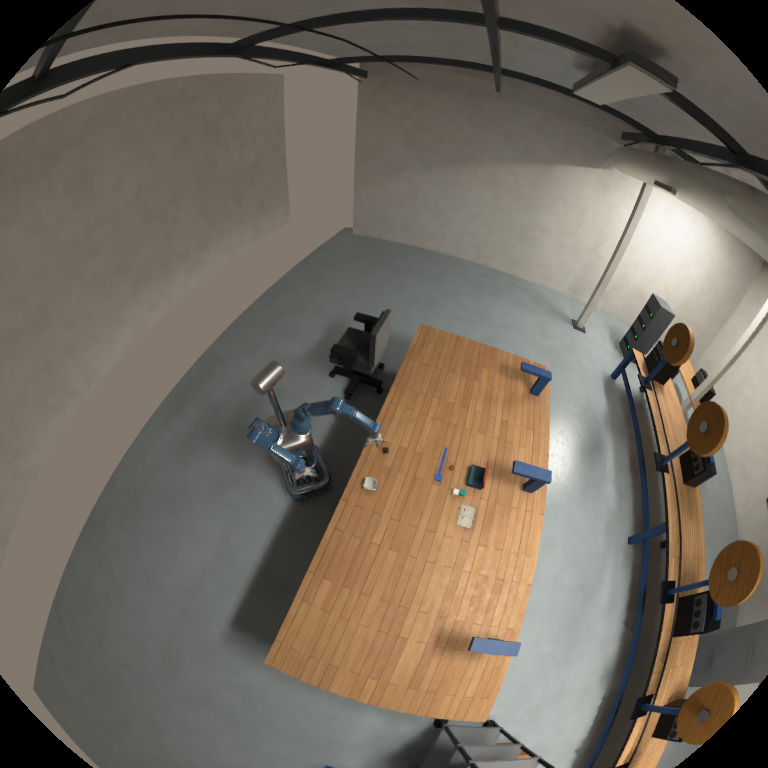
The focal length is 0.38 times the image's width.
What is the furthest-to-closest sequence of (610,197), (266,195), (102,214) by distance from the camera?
1. (266,195)
2. (610,197)
3. (102,214)

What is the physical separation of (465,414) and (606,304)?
5835 millimetres

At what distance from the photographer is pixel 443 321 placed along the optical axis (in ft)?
15.22

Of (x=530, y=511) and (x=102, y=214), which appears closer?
(x=530, y=511)

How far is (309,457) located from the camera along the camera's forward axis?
7.955 feet

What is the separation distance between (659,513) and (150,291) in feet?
30.28

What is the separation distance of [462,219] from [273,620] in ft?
24.02

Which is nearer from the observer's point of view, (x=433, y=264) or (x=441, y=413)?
(x=441, y=413)

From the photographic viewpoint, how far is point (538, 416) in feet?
8.63

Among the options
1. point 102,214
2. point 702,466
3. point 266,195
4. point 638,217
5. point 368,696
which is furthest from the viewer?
point 266,195

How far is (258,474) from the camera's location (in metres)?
2.85

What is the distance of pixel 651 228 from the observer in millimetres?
3603

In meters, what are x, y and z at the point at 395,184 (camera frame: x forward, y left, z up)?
(5.345, -0.253, 4.389)

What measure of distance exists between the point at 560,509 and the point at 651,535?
1.34m

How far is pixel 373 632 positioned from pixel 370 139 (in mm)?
7596

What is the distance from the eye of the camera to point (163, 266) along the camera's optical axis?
4.02 m

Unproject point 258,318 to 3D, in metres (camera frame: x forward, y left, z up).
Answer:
(4.417, 2.077, 1.084)

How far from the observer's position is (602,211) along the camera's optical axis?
3985 millimetres

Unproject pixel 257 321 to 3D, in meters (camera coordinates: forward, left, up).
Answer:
(4.369, 2.069, 1.022)

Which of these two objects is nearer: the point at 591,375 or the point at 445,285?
the point at 591,375

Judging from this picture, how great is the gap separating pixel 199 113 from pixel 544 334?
776.5 centimetres

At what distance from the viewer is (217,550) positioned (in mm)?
2273

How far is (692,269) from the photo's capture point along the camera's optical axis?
11.611 ft
